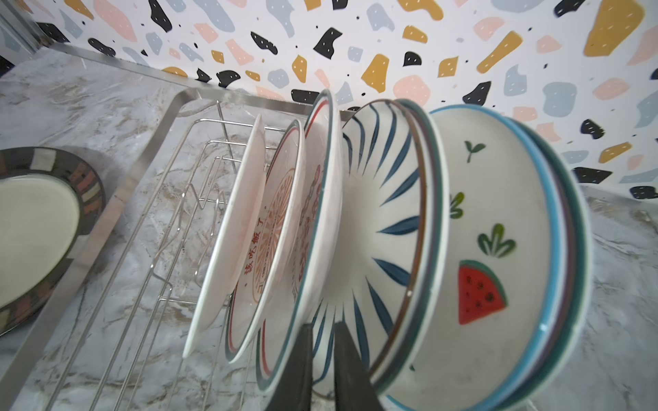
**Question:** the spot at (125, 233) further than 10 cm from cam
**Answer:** yes

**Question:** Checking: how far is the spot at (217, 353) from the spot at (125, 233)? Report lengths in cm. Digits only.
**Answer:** 18.1

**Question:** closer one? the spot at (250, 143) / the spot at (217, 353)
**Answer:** spot at (250, 143)

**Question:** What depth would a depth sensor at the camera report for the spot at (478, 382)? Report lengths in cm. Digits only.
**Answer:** 11.2

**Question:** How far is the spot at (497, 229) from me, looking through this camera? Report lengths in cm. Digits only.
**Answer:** 12.8

